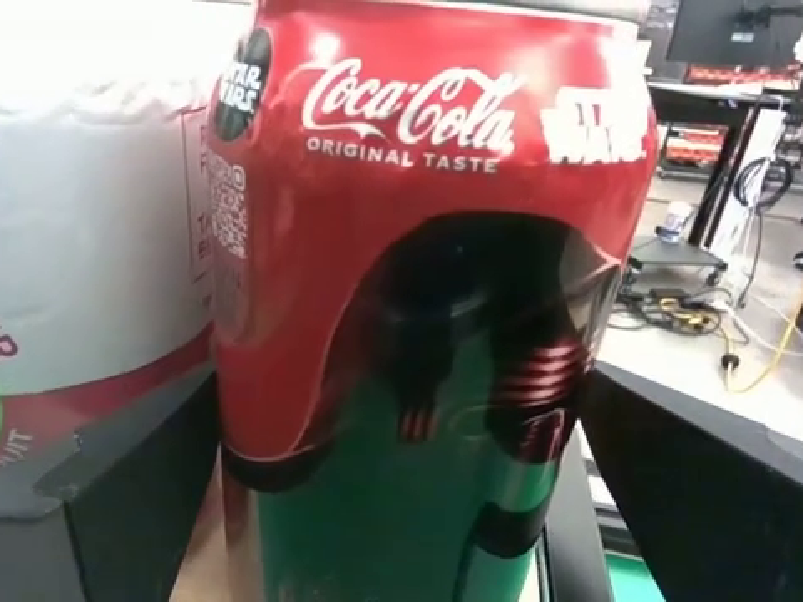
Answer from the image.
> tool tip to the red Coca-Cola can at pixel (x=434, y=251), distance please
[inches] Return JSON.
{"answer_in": 1.9}
